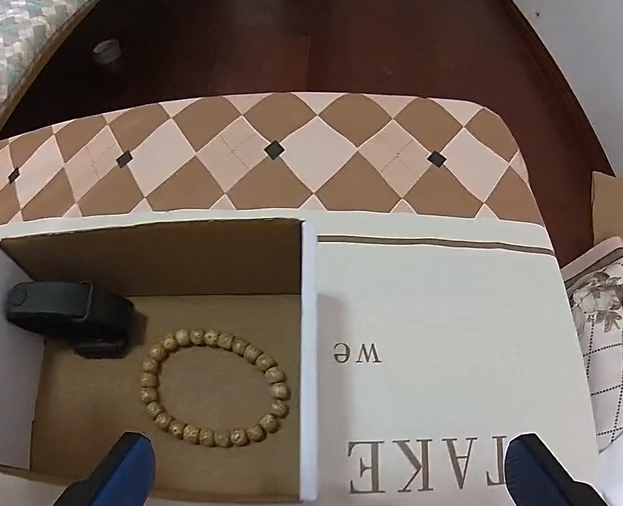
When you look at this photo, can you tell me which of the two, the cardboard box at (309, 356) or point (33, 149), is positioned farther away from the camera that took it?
Farther: point (33, 149)
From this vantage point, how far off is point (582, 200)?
Point (582, 200) sits about 888 mm away.
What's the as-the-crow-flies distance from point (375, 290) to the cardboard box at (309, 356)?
About 102 mm, straight-line.
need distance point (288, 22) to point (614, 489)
That's roughly 1442 mm.
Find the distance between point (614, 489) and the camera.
Close to 393 mm.
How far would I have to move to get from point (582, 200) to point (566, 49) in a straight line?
I'd say 500 mm.
